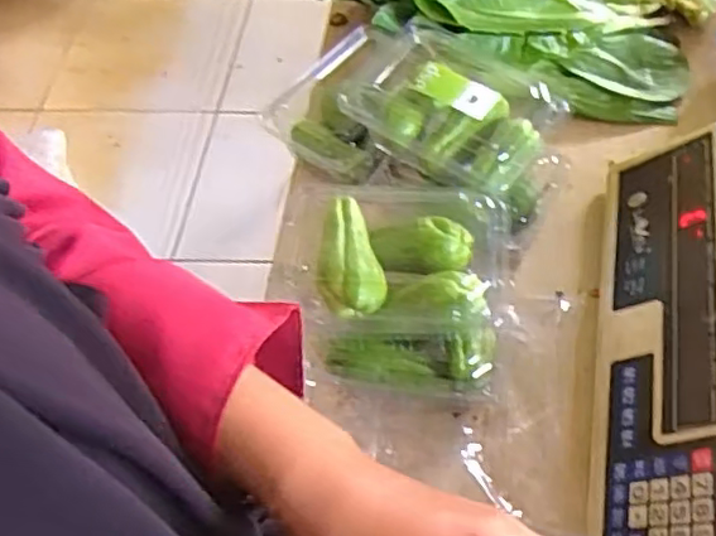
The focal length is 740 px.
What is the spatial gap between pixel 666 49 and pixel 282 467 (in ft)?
1.832

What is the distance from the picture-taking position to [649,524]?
0.415 m

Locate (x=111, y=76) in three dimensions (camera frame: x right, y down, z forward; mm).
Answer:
(-541, -440, 1933)

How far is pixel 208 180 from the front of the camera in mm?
1771

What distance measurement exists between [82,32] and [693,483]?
6.392 feet

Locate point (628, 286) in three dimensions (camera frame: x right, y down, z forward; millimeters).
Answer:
(201, 14, 520)

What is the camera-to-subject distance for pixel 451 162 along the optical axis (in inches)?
19.97

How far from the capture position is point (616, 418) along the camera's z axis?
18.62 inches

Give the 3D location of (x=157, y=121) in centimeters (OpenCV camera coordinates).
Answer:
(-42.4, -32.3, 184.0)

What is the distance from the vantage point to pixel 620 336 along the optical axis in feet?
1.649

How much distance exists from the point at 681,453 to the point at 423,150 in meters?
0.267

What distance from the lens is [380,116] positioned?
1.750 feet

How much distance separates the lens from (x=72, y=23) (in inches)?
80.30

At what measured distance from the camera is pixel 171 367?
32.1 centimetres

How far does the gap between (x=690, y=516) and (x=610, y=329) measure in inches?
6.06

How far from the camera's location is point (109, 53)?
6.457 ft

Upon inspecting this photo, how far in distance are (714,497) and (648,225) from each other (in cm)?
22.1
